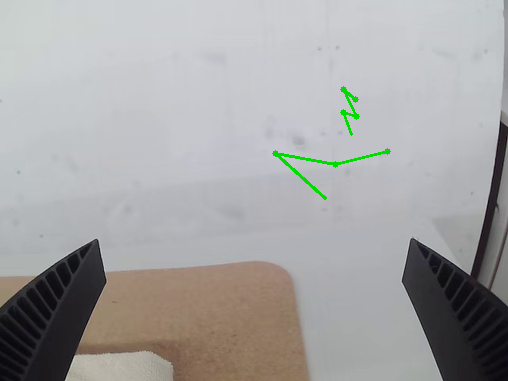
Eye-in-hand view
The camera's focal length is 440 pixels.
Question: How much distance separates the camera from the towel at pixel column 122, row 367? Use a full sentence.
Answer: The z-distance from the camera to the towel at pixel column 122, row 367 is 29.6 cm.

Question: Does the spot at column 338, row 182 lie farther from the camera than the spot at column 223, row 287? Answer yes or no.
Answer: Yes

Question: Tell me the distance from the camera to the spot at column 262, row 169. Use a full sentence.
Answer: The spot at column 262, row 169 sits 77.4 cm from the camera.

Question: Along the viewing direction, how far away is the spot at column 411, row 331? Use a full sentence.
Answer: From where the picture was taken, the spot at column 411, row 331 is about 34.3 cm away.

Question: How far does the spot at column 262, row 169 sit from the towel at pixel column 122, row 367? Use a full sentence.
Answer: A straight line from the towel at pixel column 122, row 367 to the spot at column 262, row 169 would be 52.3 cm long.

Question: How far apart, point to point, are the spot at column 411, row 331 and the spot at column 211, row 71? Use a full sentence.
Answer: In the real scene, the spot at column 411, row 331 and the spot at column 211, row 71 are separated by 51.2 cm, point to point.

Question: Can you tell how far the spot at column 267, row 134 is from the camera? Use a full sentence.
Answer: The camera sees the spot at column 267, row 134 at a depth of 74.0 cm.

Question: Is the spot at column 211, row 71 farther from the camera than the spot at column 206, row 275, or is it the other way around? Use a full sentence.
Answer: Depth comparison of the spot at column 211, row 71 and the spot at column 206, row 275: the farther is the spot at column 211, row 71.

